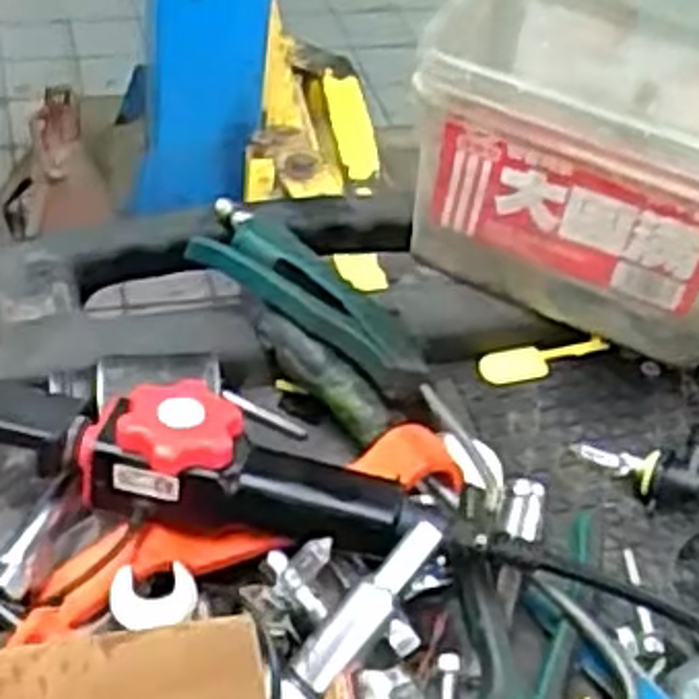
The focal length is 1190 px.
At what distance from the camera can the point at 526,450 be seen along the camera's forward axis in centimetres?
61.1

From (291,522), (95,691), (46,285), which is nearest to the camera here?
(95,691)

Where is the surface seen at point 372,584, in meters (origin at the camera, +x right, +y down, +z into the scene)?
(0.008, 0.090, 0.464)

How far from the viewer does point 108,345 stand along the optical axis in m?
0.57

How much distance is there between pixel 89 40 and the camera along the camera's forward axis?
260.9 cm

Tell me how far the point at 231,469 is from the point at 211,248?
139mm

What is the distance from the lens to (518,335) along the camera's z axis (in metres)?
0.64

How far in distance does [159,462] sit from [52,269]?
181 mm

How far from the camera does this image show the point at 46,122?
6.246 ft

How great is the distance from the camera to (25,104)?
8.114ft

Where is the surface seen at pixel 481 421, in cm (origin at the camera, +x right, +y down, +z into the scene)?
(6.8, 3.7, 62.1)

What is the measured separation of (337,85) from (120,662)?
81.31 inches

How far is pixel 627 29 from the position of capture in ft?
2.18

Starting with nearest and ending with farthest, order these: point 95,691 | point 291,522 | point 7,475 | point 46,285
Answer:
point 95,691 → point 291,522 → point 7,475 → point 46,285

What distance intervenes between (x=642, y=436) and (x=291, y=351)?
191 millimetres

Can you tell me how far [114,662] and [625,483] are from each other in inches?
13.57

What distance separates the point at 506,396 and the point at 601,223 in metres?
0.10

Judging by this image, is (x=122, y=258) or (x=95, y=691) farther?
(x=122, y=258)

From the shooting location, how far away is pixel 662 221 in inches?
22.53

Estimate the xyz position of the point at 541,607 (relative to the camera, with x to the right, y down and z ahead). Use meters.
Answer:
(0.084, 0.113, 0.531)

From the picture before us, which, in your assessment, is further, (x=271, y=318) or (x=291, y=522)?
(x=271, y=318)

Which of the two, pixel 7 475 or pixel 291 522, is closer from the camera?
pixel 291 522

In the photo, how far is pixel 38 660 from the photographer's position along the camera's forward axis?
31.0 centimetres
